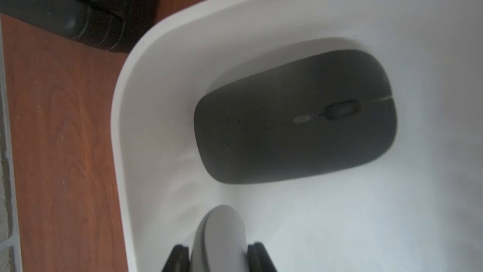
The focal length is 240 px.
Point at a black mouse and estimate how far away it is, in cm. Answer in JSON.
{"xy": [305, 119], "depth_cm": 12.6}
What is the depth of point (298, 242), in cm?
14.9
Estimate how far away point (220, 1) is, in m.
0.099
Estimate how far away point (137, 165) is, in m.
0.134
